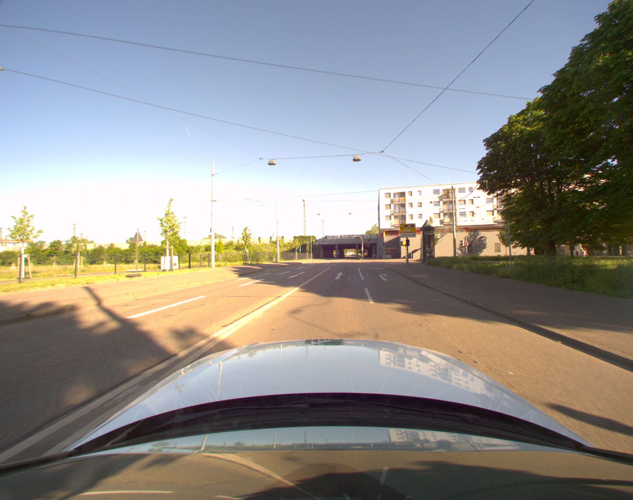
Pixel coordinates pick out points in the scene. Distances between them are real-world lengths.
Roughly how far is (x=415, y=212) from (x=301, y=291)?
178 ft

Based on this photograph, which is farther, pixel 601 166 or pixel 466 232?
pixel 466 232

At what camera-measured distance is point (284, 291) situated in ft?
30.3

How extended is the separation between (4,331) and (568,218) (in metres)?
25.7

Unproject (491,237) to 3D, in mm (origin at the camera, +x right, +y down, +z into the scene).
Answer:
(36891, -2320, 51166)

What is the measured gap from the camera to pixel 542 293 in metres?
7.62

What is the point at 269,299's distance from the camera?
7794 mm

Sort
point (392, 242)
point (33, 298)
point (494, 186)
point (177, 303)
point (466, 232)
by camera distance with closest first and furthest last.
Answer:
point (177, 303)
point (33, 298)
point (494, 186)
point (466, 232)
point (392, 242)

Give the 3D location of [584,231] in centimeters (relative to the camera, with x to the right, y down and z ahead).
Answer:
(1739, -109, 1562)

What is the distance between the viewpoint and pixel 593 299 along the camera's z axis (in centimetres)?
658

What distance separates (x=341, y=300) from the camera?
7.48 m

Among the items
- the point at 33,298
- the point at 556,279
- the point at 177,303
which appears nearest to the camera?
the point at 177,303

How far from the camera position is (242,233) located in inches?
1307

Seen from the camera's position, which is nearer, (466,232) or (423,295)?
(423,295)

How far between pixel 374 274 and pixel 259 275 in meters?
8.87

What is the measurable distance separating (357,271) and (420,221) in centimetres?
4268

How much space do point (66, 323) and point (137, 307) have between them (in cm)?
160

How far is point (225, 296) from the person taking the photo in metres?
8.52

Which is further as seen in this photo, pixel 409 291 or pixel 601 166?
pixel 601 166

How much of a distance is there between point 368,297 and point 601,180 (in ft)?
67.0

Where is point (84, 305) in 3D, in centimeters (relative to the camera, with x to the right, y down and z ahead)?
(-774, 183, 774)

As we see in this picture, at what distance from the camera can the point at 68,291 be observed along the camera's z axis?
31.1ft

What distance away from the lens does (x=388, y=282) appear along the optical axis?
12427mm
